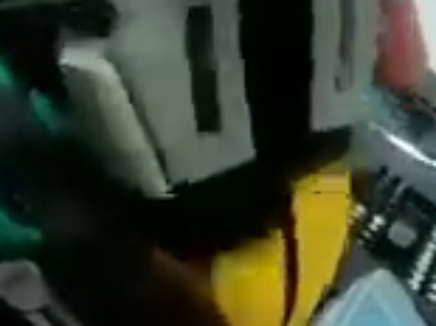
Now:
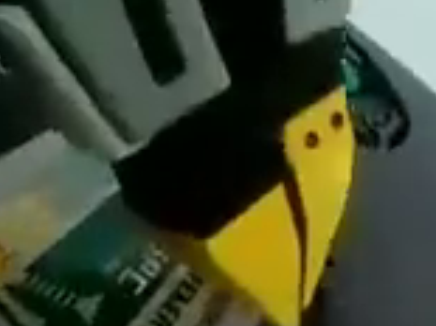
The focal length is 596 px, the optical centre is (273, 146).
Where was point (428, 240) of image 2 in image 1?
out of view
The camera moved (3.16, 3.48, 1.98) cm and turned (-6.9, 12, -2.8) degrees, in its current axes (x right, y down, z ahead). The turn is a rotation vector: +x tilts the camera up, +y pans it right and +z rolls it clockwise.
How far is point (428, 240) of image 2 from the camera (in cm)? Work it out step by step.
In image 1: out of view, so can't triangulate
Depth ≈ 31.5 cm
